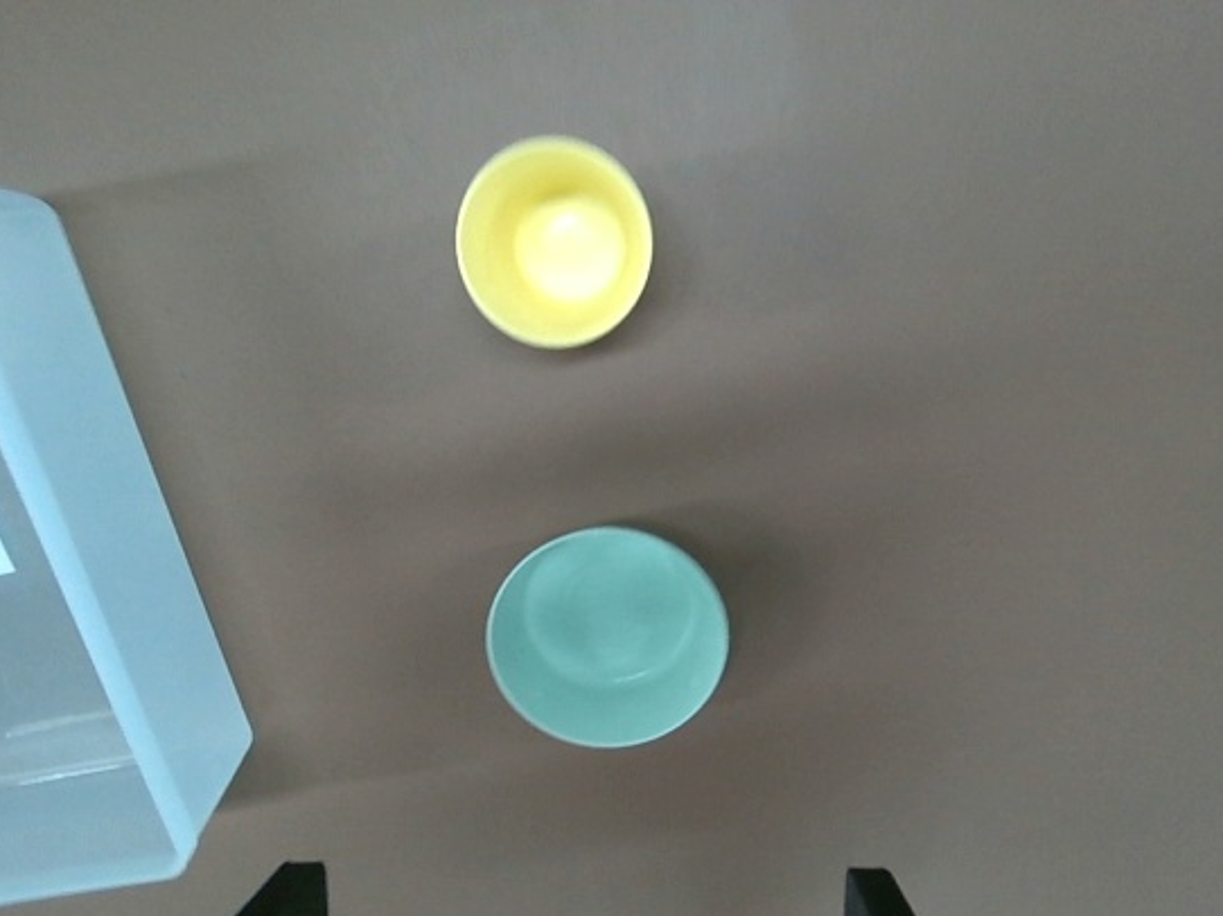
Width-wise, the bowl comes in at 127 millimetres.
